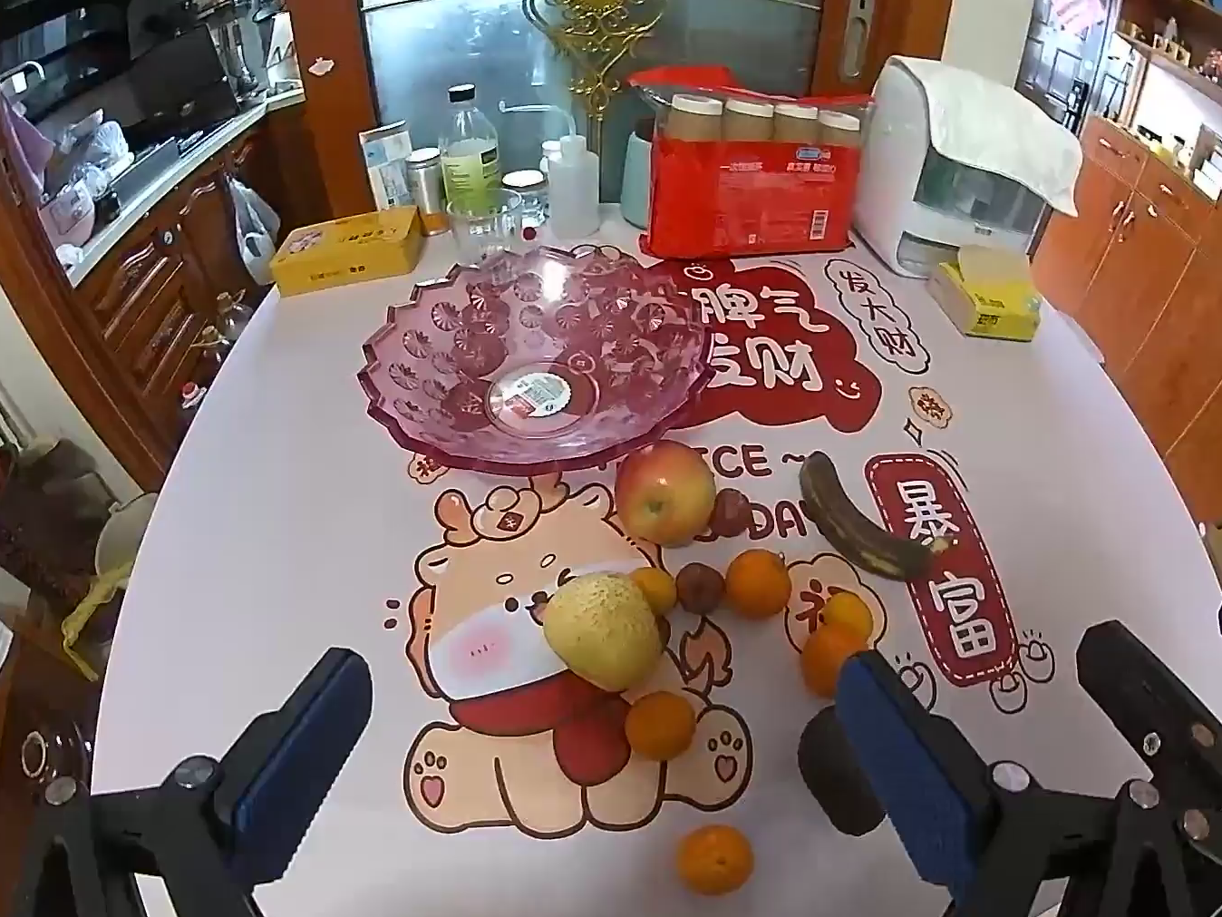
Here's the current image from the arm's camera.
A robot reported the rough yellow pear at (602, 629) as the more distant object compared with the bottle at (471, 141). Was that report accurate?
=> no
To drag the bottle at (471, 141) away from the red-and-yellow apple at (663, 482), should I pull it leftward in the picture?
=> yes
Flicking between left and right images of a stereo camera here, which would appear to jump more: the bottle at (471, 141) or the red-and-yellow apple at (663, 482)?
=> the red-and-yellow apple
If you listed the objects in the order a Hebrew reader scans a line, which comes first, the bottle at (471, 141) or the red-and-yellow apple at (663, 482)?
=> the red-and-yellow apple
